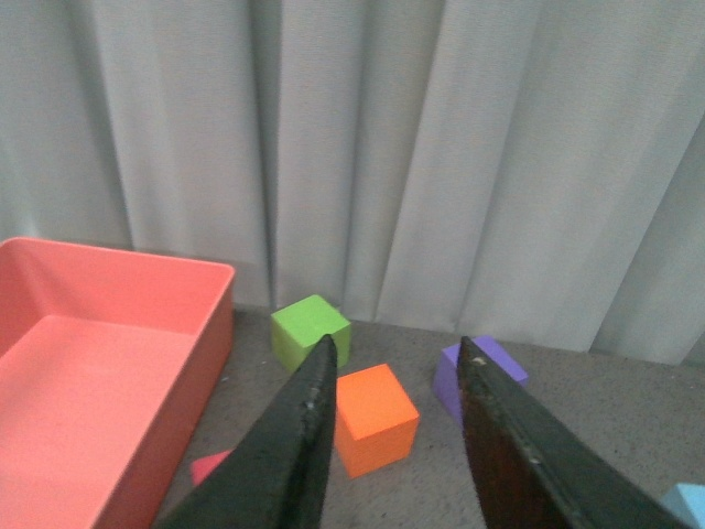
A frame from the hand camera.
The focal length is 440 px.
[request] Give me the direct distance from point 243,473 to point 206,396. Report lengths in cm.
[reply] roughly 38.6 cm
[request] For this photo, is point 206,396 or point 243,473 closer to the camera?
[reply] point 243,473
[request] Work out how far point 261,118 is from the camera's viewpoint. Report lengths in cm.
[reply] roughly 44.5 cm
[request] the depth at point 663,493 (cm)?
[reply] roughly 38.9 cm
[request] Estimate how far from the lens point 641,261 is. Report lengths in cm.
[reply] roughly 47.7 cm
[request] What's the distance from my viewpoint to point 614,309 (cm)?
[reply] roughly 51.6 cm
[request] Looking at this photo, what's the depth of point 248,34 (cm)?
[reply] roughly 39.2 cm
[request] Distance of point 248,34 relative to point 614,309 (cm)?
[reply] roughly 49.4 cm
